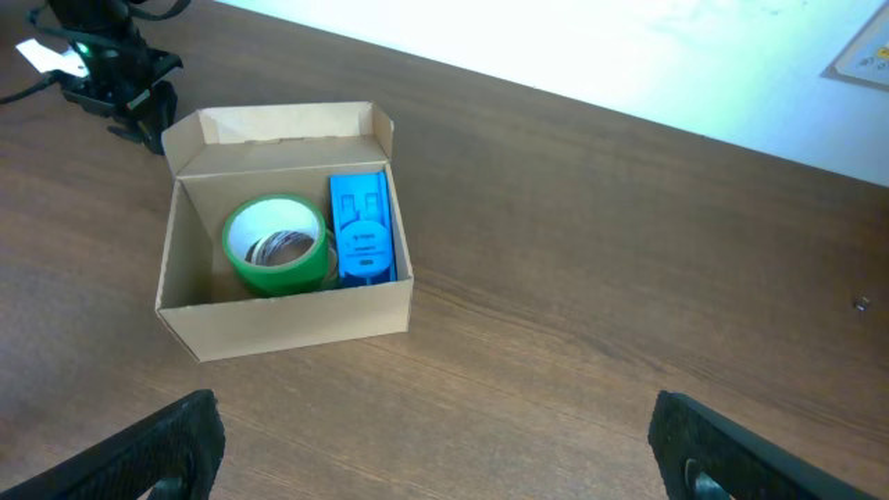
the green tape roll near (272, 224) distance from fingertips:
399 millimetres
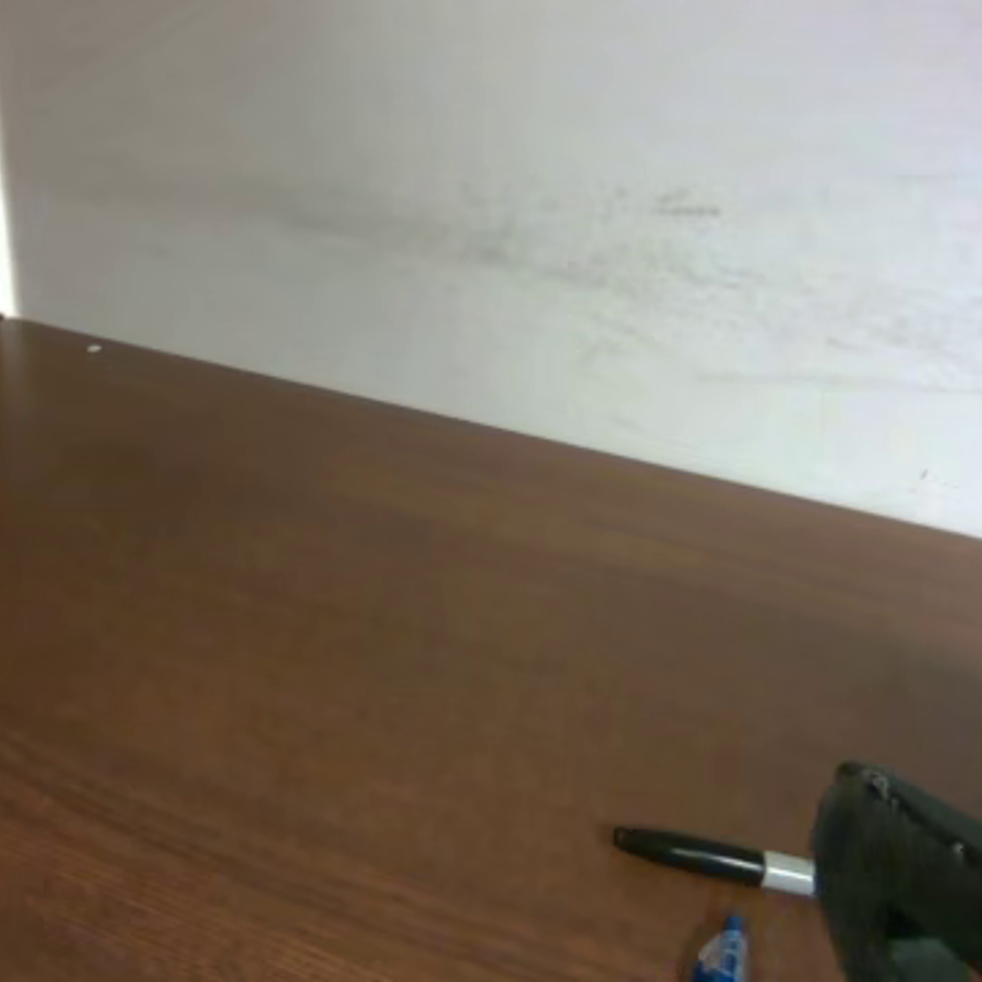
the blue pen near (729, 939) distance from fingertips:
245 millimetres
